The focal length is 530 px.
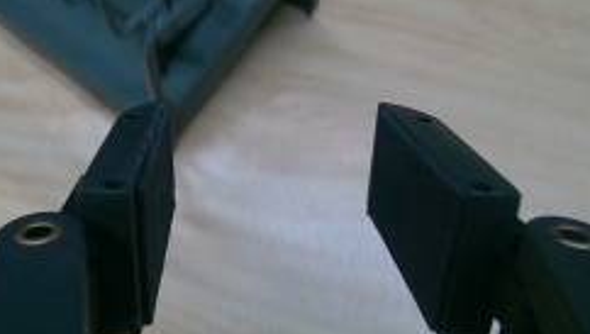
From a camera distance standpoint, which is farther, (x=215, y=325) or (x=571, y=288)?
(x=215, y=325)

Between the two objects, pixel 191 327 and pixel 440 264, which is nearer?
pixel 440 264

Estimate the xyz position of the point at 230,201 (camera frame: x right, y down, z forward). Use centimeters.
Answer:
(-2.4, 1.2, 19.2)

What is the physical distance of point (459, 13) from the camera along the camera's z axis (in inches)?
9.42

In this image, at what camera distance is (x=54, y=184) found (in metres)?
0.192

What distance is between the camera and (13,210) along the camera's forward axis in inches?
7.34

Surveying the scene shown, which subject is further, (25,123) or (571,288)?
(25,123)

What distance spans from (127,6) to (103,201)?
152 mm

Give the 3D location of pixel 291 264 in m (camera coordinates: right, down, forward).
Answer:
(-0.002, 0.032, 0.181)

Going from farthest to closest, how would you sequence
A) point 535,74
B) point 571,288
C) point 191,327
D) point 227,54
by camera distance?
1. point 535,74
2. point 227,54
3. point 191,327
4. point 571,288

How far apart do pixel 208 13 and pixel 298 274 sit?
0.099 metres

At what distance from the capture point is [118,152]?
0.270 feet

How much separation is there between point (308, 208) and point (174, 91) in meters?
0.063

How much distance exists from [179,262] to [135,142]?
10.1 cm

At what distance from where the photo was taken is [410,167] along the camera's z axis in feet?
0.296

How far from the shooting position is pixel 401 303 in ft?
0.580

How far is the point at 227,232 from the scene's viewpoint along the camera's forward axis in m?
0.186

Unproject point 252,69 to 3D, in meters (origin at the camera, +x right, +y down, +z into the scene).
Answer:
(-0.018, -0.041, 0.222)

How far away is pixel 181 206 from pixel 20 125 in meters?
0.079

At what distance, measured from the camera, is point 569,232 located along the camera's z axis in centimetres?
7.6

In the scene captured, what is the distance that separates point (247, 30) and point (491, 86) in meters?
0.100

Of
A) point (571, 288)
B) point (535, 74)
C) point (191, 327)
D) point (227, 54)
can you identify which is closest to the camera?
point (571, 288)

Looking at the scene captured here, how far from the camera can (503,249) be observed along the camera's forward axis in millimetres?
80
